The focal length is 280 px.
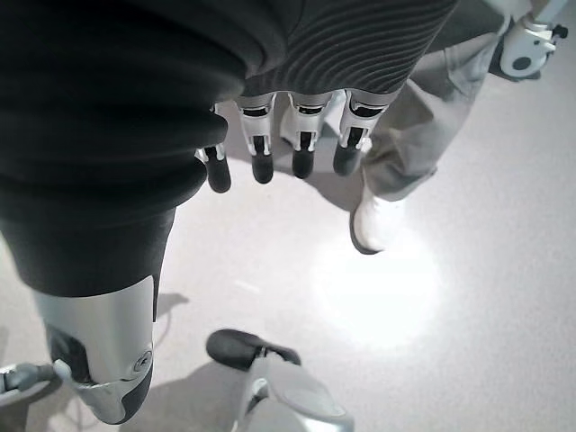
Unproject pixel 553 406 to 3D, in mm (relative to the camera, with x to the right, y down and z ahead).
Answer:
(489, 336, 489)

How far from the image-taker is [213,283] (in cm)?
56.3

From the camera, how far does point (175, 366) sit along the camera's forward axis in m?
0.528

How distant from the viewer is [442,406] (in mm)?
497

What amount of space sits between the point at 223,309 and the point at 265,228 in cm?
18.2

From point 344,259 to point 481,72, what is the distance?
37.0 cm

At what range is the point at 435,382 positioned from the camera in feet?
1.659

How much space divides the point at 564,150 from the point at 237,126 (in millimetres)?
757

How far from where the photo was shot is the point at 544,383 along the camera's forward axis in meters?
0.498

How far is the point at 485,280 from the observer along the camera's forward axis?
54.5cm

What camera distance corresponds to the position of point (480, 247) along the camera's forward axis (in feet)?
1.838

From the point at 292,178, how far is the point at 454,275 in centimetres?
38.1

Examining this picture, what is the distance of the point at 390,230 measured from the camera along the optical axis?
54.7cm

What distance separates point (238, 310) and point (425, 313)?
36.2cm

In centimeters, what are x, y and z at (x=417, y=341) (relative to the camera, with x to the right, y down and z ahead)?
(25.2, 22.9, 52.2)

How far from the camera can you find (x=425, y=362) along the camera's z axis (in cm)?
51.3

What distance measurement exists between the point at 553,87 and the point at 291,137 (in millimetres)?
674

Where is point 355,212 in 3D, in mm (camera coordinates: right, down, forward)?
(153, -14, 587)
